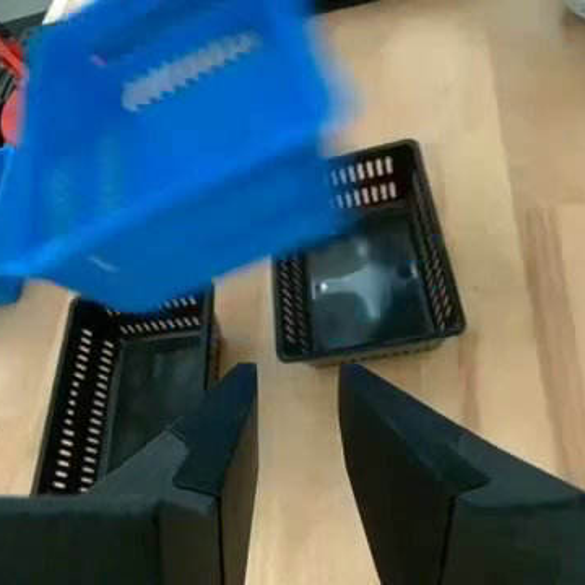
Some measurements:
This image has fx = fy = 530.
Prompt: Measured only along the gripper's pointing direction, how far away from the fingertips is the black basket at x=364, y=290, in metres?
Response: 0.267

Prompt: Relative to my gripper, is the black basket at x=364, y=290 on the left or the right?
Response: right

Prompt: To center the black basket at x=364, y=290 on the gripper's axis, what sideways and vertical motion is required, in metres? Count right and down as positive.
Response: (0.069, 0.072)

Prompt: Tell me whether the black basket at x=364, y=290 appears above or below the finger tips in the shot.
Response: above

